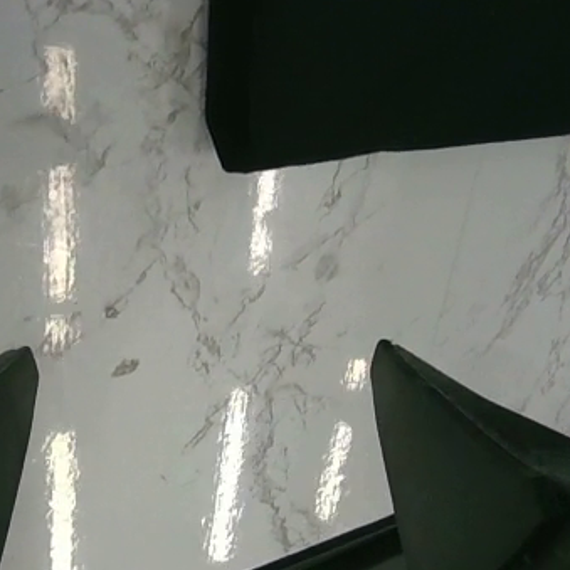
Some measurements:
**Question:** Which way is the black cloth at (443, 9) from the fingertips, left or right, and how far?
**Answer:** Around 8.8cm right.

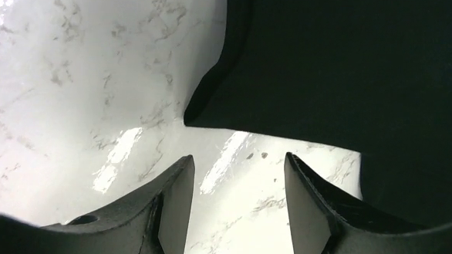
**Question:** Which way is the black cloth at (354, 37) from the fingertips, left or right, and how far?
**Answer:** Around 7.7cm right.

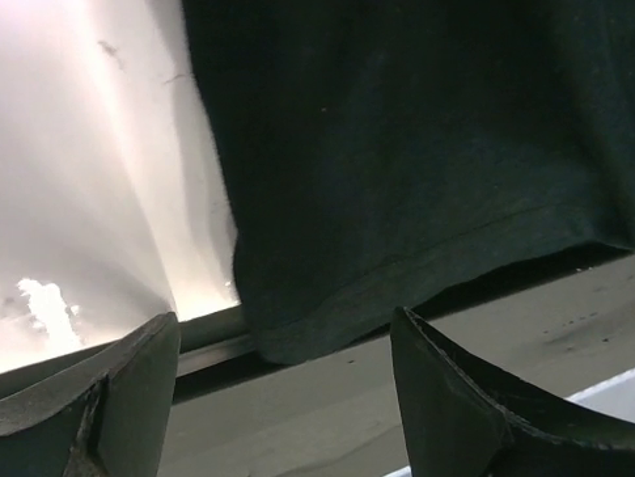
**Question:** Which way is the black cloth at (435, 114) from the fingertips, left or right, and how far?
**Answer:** Around 4.3cm right.

